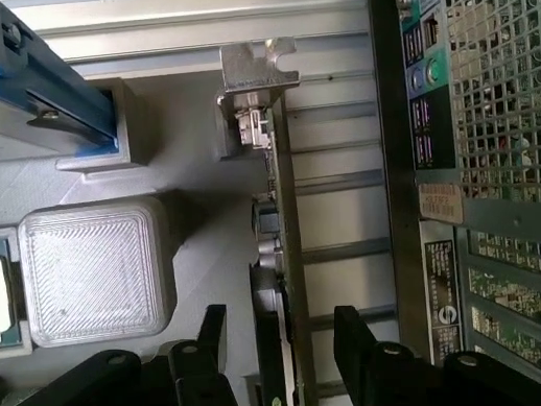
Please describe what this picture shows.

The picture shows two black gripper fingers at the bottom edge, positioned over a grey work area with an upright circuit board or card that has a metal bracket, a ridged translucent container, a blue object at the upper left, and computer hardware with ports and a metal mesh on the right.

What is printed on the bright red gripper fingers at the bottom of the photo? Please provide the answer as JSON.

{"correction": "The gripper fingers are black, not bright red.", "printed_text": null}

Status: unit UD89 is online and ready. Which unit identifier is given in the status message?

UD89

Find how much deeper the spot at [249, 332] is than the point near [284, 249] in this image. (in inches) Round it. Spell it out.

Three inches.

